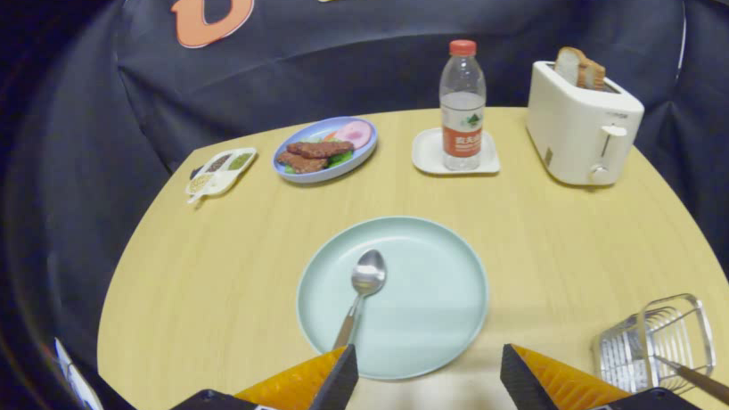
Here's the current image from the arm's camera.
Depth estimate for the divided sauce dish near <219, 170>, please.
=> about 596 millimeters
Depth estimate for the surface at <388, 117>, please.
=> about 641 millimeters
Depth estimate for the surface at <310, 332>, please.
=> about 276 millimeters
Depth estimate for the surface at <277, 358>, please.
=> about 275 millimeters
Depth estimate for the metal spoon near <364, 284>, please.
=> about 318 millimeters
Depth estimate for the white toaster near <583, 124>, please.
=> about 281 millimeters
